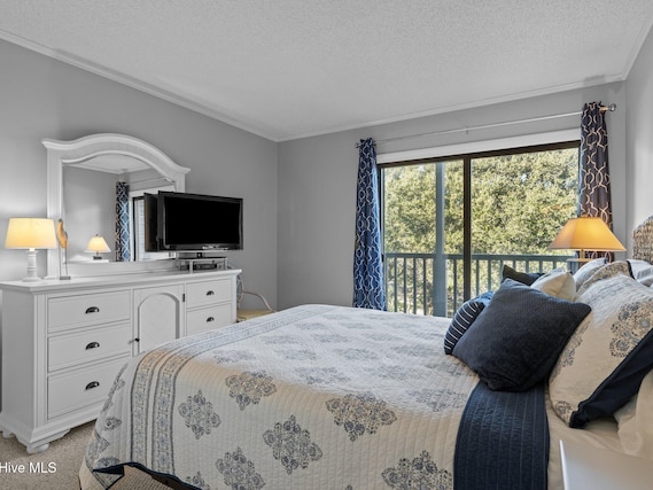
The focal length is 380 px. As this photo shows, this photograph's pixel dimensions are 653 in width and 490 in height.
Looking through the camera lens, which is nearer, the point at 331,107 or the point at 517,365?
the point at 517,365

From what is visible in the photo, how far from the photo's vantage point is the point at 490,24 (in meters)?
2.33

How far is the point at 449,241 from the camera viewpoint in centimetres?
395

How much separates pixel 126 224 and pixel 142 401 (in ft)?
6.18

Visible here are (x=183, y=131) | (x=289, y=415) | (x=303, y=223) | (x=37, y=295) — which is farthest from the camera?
(x=303, y=223)

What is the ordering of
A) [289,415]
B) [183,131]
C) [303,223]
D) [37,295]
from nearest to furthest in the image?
1. [289,415]
2. [37,295]
3. [183,131]
4. [303,223]

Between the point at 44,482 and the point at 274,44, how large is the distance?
276 cm

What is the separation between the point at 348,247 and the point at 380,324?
216 centimetres

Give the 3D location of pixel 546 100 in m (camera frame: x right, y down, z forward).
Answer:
(1.90, -1.25, 3.36)

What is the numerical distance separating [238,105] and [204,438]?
3.06 m

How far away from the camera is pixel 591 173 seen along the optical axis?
310 centimetres

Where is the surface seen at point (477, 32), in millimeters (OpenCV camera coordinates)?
(944, -1325, 2420)

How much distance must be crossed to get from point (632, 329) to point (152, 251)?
312 centimetres

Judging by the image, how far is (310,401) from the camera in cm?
123

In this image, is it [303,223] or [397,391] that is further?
[303,223]

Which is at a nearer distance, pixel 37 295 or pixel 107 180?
pixel 37 295

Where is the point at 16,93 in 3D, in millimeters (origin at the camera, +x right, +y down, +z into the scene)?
(-2013, -984, 2458)

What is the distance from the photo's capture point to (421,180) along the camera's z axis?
4.09 m

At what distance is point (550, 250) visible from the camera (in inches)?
141

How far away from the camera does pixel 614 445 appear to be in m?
0.94

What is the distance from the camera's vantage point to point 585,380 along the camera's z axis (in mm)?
1054

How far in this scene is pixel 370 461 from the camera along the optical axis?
3.58 ft

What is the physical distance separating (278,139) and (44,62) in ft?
8.22
